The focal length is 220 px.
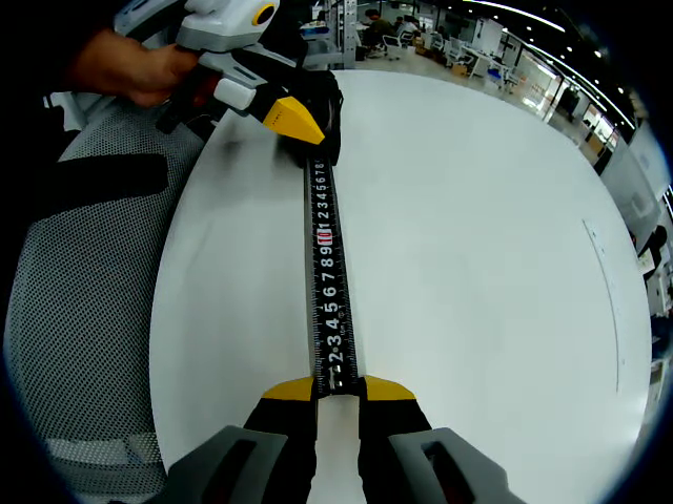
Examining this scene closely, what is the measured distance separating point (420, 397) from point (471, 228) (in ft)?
0.480

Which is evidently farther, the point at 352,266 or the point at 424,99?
the point at 424,99

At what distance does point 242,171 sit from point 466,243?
0.228m

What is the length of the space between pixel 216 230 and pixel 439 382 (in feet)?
0.699

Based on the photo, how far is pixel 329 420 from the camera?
0.380 ft

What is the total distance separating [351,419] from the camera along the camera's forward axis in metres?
0.116

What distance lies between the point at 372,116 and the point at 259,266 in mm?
241

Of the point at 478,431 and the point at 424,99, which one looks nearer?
the point at 478,431

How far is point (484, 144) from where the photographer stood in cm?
23.2

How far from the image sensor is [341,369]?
0.108 meters

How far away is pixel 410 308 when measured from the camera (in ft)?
0.477

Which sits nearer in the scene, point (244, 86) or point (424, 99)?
point (244, 86)

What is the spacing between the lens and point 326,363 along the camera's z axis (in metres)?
0.109

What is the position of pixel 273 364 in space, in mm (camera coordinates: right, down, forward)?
(-42, 64, 131)

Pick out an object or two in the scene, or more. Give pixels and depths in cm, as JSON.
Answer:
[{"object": "dark numbered blade", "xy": [324, 285], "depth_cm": 12.9}]

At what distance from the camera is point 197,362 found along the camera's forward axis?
0.128 m

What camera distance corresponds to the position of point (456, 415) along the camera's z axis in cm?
11.3

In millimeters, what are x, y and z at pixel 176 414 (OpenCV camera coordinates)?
(-126, 115, 109)
